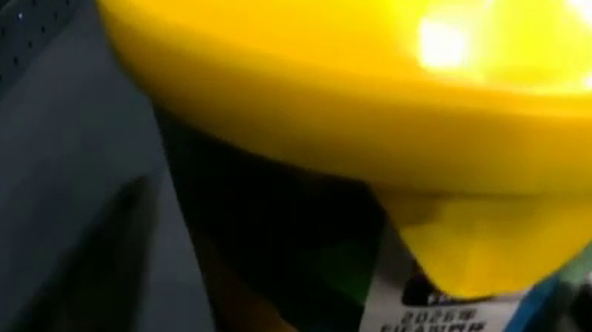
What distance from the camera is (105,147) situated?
1.164 ft

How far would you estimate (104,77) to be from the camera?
0.42 m

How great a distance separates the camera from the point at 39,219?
0.993 feet

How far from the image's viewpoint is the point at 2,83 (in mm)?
378

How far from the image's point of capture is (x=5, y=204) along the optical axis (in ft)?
1.02

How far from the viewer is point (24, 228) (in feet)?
0.97

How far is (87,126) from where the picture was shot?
1.219 ft

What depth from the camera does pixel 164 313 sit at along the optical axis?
251 mm
